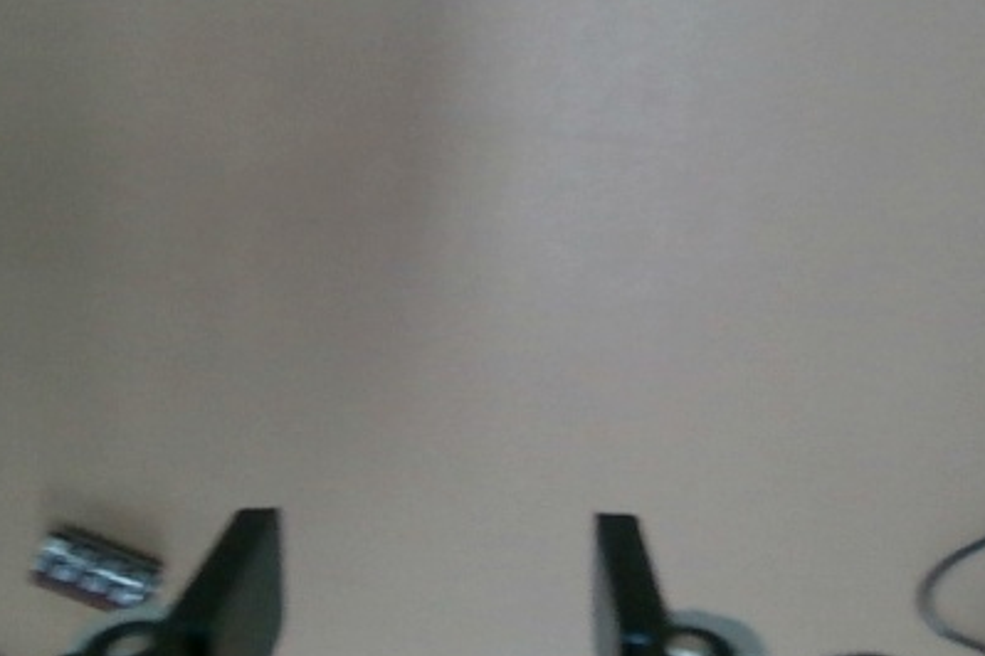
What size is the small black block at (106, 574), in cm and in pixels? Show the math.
Real span ≈ 6.5 cm
Edge pixels: (37, 548), (155, 593)
Span in pixels = √((155 − 37)² + (593 − 548)²) = 126 px
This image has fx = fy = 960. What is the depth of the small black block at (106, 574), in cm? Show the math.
Depth = focal length × real span ÷ span in pixels = 960 × 6.5 ÷ 126 = 49.5 cm
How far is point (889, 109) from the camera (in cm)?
48.3
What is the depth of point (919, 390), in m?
0.509
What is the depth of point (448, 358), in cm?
50.4
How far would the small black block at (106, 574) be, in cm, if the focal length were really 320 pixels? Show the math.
Depth = focal length × real span ÷ span in pixels = 320 × 6.5 ÷ 126 = 16.5 cm
